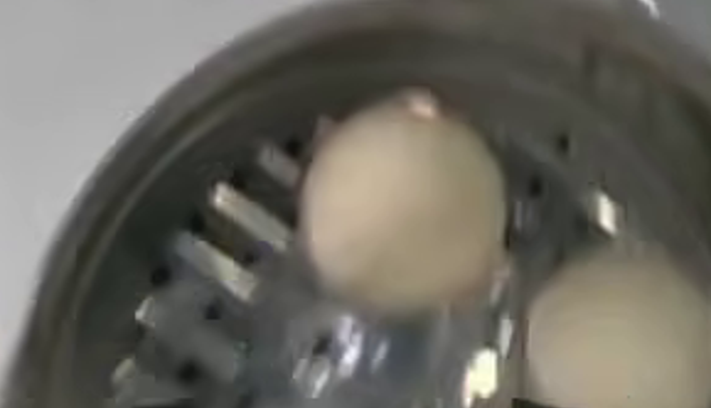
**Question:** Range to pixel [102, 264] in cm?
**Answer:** About 28.1 centimetres from the camera.

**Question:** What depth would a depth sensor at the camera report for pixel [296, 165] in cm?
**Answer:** Around 31.2 centimetres.

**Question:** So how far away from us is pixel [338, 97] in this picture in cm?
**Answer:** About 31.3 centimetres from the camera.

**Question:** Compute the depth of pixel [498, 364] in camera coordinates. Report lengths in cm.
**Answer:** About 32.5 centimetres.

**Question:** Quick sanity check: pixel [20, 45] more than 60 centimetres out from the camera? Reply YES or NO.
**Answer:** NO

